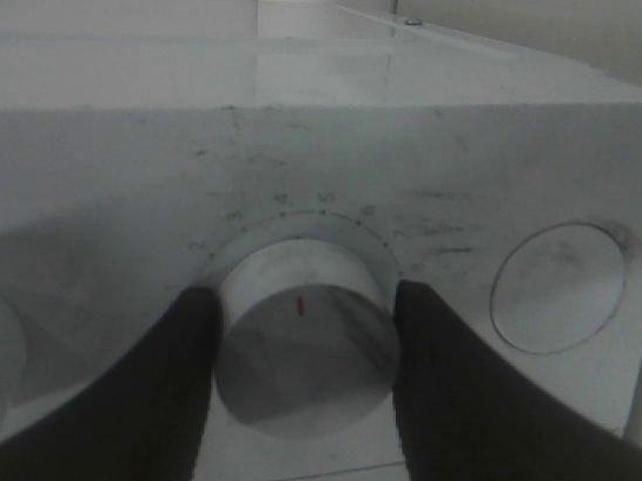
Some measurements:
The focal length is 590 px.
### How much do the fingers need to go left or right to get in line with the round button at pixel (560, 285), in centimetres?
Right: 6.2 cm.

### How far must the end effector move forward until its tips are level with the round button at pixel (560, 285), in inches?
Approximately 0.8 in.

